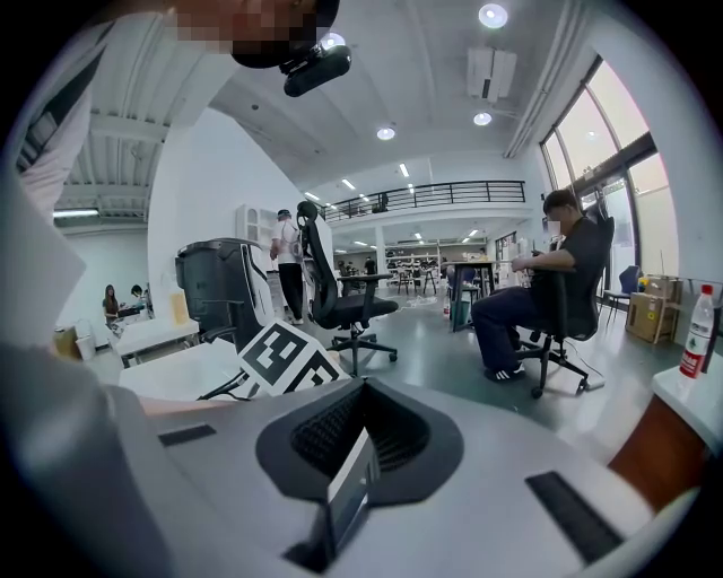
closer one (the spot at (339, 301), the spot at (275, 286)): The spot at (339, 301)
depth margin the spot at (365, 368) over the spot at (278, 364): 1.06 m
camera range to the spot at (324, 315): 1.04 m
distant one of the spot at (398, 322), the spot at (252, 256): The spot at (398, 322)
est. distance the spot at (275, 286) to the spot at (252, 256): 1.20 m
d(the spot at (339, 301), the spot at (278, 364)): 1.04 m
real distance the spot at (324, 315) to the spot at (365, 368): 0.52 m
